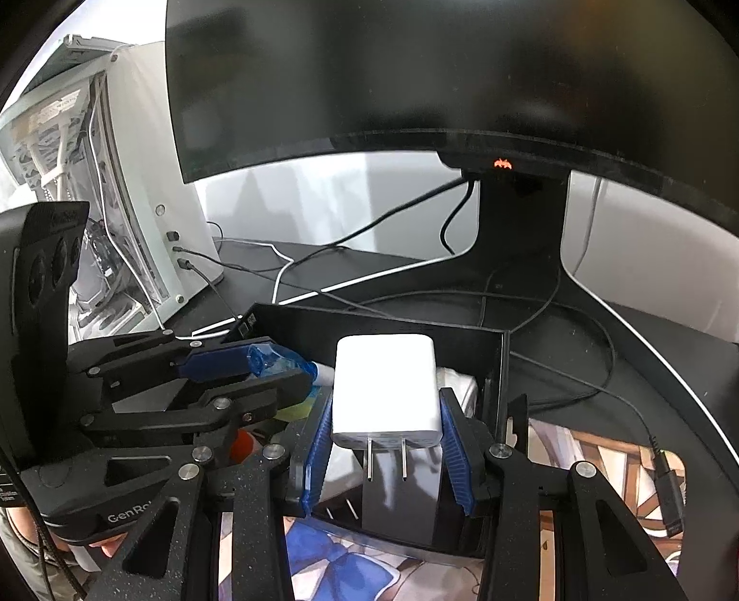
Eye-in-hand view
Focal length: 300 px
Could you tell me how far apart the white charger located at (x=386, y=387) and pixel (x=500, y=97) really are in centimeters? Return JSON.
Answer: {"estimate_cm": 13.3}
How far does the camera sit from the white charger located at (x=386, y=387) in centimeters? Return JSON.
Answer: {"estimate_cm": 10.6}
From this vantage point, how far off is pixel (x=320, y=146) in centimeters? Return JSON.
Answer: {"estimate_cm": 15.9}
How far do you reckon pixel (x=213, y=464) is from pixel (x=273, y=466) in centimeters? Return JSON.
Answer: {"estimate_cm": 2.5}
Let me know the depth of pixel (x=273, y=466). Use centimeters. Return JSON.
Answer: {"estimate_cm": 7.0}
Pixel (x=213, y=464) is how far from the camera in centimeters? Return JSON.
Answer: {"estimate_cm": 7.5}
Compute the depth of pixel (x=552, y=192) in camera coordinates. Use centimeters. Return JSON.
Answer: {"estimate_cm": 22.1}
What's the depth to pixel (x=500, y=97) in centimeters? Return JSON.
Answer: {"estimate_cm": 9.7}
